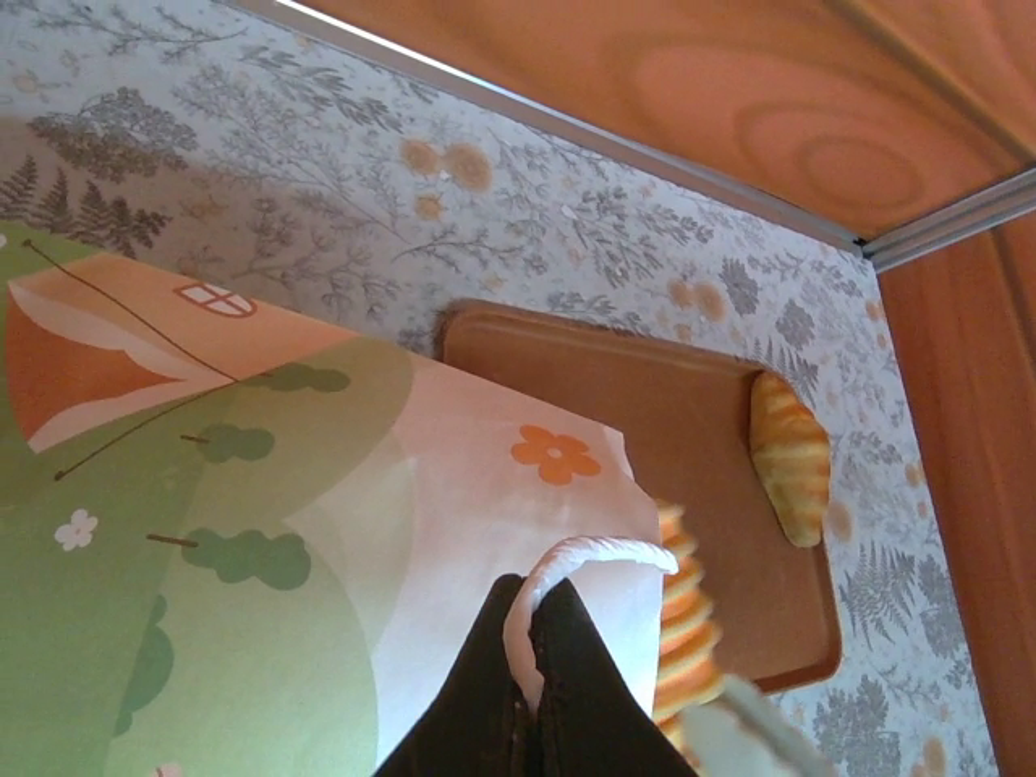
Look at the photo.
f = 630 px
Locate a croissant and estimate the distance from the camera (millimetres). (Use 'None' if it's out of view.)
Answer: column 789, row 458, 523 mm
